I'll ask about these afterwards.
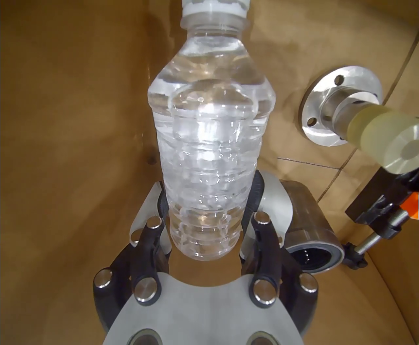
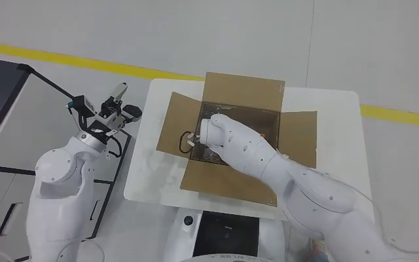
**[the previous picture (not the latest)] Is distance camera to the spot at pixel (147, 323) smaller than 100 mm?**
Yes.

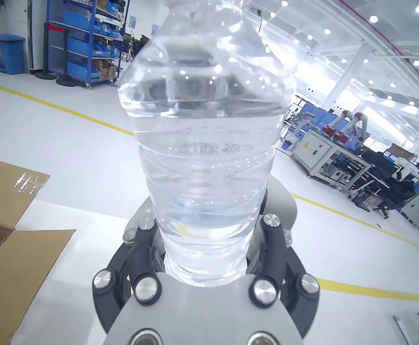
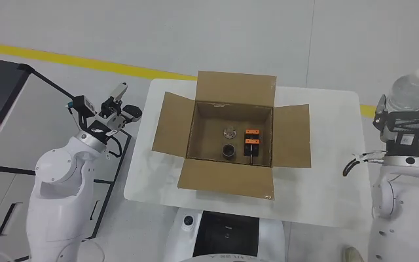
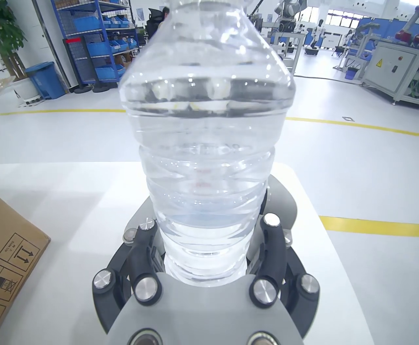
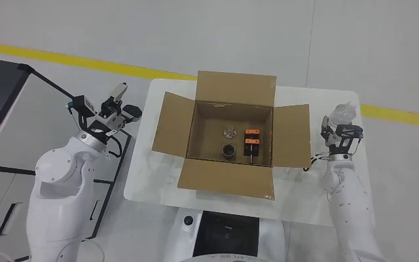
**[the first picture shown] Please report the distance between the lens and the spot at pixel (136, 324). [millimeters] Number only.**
52

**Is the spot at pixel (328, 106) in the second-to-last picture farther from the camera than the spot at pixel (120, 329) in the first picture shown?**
Yes.

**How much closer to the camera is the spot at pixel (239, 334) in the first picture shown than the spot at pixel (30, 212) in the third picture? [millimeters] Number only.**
369

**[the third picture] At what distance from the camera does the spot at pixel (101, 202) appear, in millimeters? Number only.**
1219

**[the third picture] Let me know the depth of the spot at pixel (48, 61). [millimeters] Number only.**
2411

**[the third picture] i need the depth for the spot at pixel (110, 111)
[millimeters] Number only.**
2398

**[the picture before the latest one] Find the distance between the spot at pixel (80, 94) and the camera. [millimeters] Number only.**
2646

